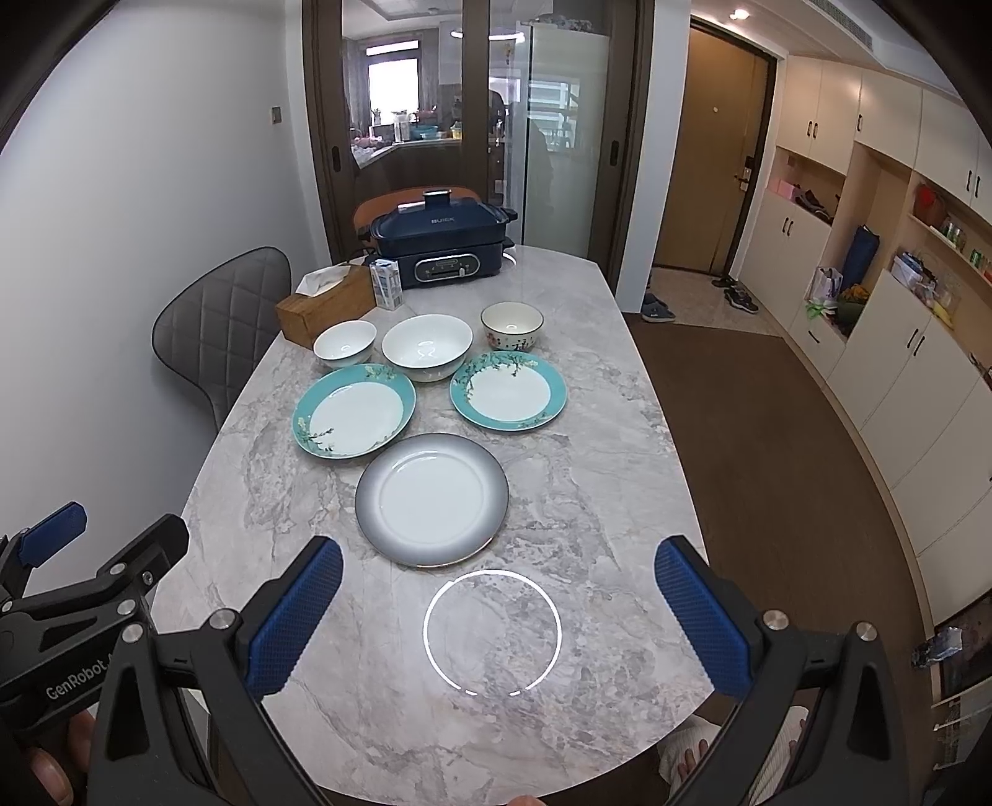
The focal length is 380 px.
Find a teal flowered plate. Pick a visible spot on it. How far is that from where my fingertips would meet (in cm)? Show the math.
Where the fingertips would meet: at (498, 531), depth ≈ 12.9 cm
Teal flowered plate: at (501, 390), depth ≈ 62.1 cm
Forward = object depth - fingertip depth = 62.1 - 12.9 = 49.2 cm
Right of the fingertips ≈ 0.8 cm
Down from the fingertips ≈ -9.7 cm
Total distance = sqrt(forward^2 + right^2 + down^2) = sqrt(49.2^2 + 0.8^2 + (-9.7)^2) = 50.2 cm
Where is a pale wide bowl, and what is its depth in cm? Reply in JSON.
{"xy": [428, 345], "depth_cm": 68.9}
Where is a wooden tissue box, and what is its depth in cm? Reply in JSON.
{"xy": [304, 317], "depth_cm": 64.9}
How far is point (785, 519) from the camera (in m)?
1.272
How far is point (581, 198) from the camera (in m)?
1.771
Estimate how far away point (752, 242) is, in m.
2.432
